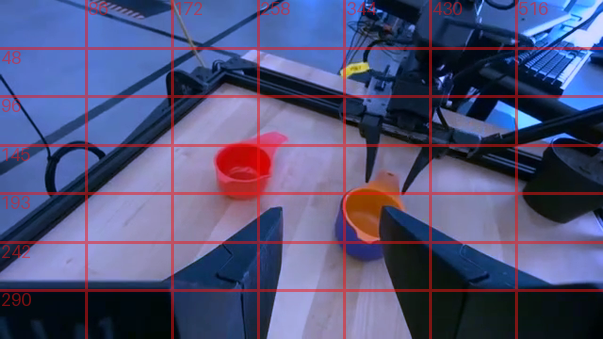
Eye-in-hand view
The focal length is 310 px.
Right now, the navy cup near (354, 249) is 10.2 inches from the gripper tips.
